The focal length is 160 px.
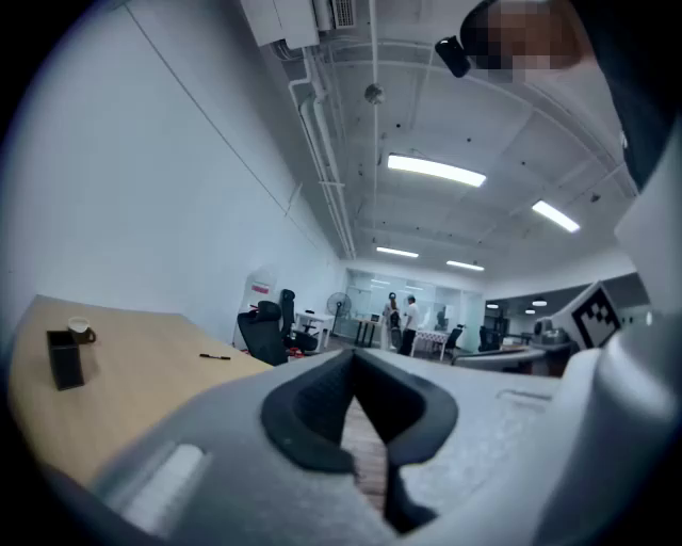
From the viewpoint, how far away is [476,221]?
367.5 cm

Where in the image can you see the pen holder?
[65, 358]

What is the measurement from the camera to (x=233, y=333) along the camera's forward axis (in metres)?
1.52

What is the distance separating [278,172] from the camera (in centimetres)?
178.2

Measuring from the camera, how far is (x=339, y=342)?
437.4cm

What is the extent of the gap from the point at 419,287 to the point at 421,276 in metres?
0.38

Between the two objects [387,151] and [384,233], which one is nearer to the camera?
[387,151]

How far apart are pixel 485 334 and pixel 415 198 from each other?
4.93 meters

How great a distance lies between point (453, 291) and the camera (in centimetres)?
517.3

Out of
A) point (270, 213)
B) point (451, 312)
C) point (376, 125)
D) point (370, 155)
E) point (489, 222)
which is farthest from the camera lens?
point (451, 312)

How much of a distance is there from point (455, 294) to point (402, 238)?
2.83m

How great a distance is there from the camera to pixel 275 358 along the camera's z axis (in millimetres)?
1253

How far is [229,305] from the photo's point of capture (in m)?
1.43

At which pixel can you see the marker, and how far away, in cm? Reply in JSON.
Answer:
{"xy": [215, 356], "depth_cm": 60.6}

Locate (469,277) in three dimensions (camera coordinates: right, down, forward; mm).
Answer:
(4454, 243, 5133)

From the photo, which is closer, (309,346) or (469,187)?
(309,346)

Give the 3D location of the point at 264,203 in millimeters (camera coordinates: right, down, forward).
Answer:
(-996, -810, 1698)

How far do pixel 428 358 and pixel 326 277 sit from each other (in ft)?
13.17

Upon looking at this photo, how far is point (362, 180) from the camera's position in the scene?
137.58 inches
